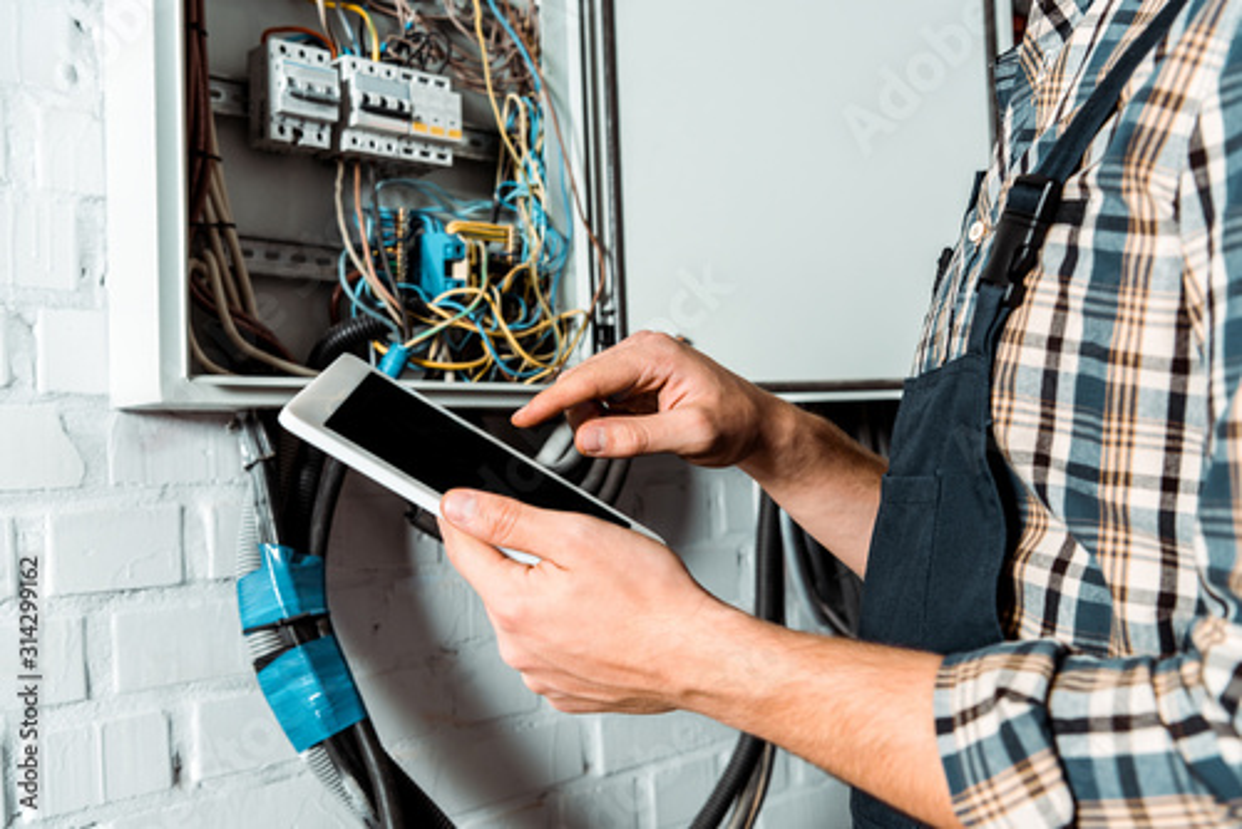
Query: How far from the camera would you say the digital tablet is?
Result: 0.815 m
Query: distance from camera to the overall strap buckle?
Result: 0.738 m
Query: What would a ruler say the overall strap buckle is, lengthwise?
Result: 0.058 m
